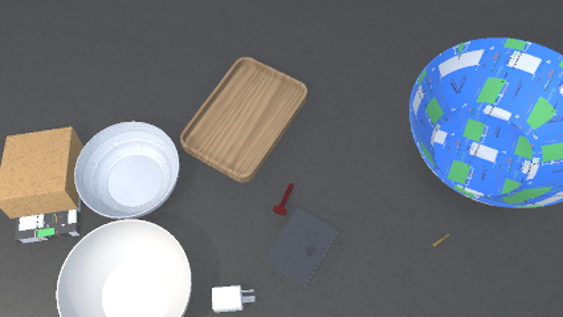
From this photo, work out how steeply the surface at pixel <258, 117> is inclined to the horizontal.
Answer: 0 deg
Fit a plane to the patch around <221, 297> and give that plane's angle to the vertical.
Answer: 89 deg
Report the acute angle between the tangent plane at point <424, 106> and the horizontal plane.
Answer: 60 deg
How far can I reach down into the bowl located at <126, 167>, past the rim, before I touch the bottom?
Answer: 43 mm
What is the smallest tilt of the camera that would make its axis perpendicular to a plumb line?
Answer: 64 deg
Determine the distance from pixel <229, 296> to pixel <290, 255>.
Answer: 98 mm
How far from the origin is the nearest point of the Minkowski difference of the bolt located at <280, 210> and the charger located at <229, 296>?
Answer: 113 mm
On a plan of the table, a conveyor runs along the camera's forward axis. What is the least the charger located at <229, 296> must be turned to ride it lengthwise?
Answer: 86 deg
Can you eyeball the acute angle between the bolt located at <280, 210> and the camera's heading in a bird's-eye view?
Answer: 24 deg
